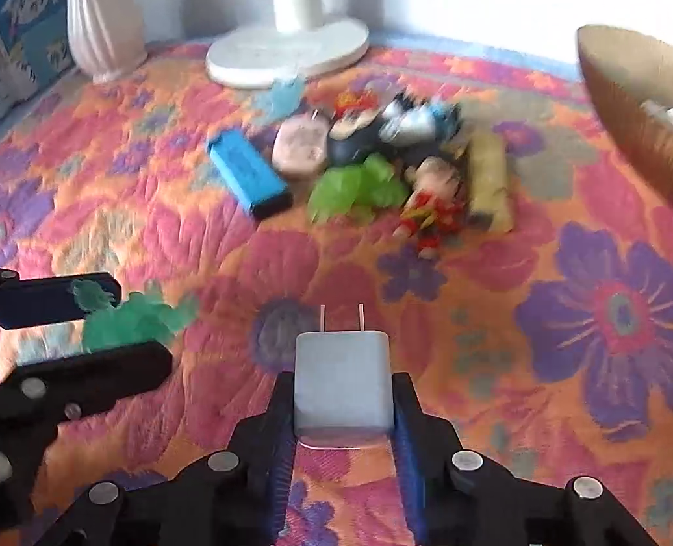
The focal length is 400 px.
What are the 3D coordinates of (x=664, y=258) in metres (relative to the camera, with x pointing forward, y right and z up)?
(0.176, 0.192, 0.010)

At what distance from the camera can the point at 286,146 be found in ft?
0.76

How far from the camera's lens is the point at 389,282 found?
18.0 centimetres

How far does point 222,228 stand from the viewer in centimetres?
20.6

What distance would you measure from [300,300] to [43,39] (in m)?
0.61

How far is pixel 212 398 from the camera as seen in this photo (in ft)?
0.49

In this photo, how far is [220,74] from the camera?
0.31m

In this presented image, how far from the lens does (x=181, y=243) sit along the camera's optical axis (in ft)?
0.66

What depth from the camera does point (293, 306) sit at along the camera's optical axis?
0.17m

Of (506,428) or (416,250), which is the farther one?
(416,250)

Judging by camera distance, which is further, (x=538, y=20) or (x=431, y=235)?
(x=538, y=20)

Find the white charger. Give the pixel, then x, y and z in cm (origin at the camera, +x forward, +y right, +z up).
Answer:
(342, 381), at (9.9, 0.2, -2.7)

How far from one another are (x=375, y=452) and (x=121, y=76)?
1.466 ft

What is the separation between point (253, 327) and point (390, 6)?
0.40m

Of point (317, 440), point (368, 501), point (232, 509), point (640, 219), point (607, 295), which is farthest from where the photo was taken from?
point (640, 219)

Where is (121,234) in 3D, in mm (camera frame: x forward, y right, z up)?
(211, -126, 24)

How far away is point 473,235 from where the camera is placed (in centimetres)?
19.4

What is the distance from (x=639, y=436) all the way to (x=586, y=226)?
4.68 inches
